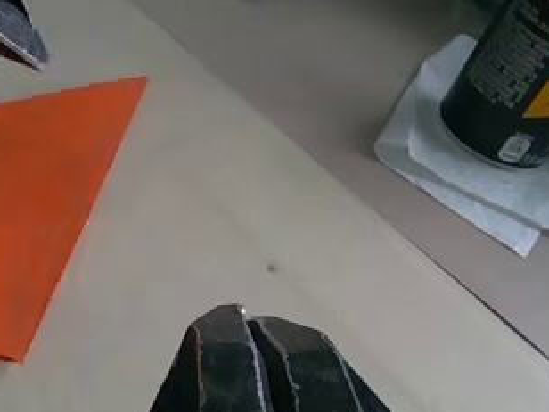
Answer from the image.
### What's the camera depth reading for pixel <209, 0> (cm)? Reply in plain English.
Pixel <209, 0> has a depth from the camera of 36.0cm.

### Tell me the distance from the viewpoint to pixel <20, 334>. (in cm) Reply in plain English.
Looking through the camera, pixel <20, 334> is about 18.6cm away.

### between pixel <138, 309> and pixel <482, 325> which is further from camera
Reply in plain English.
Between pixel <138, 309> and pixel <482, 325>, the more distant from the lens is pixel <482, 325>.

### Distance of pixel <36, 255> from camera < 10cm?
no

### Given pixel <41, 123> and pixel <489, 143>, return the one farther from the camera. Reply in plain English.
Seen from the camera, of pixel <41, 123> and pixel <489, 143> the further one is pixel <489, 143>.

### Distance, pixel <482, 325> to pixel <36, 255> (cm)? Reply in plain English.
Measured point to point, pixel <482, 325> and pixel <36, 255> are 15.8cm apart.

